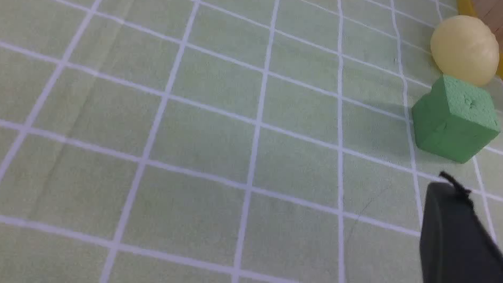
- width of the green cube: 5.1 cm
- measured depth of the green cube: 27.1 cm
